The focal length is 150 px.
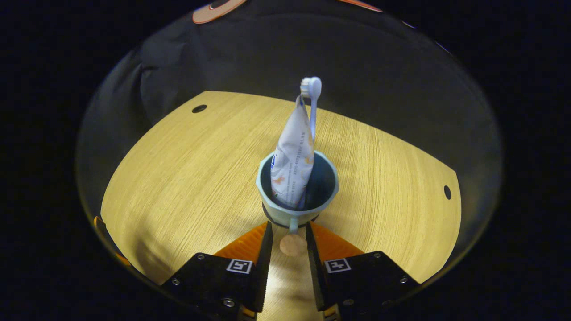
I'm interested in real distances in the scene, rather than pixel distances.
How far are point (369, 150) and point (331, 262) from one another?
0.33 metres

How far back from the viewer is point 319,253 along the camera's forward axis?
0.08m

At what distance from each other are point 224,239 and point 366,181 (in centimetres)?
29.0

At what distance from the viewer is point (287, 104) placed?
0.42m

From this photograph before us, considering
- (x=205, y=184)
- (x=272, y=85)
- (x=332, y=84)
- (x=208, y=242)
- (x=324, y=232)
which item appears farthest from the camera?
(x=272, y=85)

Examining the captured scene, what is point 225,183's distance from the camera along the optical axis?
245mm

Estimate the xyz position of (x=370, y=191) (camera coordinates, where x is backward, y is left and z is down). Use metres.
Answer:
(-0.246, -0.169, 0.063)

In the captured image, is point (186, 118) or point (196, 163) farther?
point (186, 118)

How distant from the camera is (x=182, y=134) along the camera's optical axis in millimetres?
322

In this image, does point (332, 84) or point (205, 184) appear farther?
point (332, 84)

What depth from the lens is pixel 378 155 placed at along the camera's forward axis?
12.02 inches

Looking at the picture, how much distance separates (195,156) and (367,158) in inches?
15.71

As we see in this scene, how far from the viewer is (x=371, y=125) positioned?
0.38m

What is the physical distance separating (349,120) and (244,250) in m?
0.43

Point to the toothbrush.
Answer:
[312, 106]

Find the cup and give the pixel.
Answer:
(279, 211)

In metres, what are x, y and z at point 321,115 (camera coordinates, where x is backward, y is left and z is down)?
(-0.384, -0.104, -0.162)

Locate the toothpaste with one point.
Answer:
(292,167)

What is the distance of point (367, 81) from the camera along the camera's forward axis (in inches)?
9.78

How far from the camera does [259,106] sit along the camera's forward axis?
40.5 centimetres
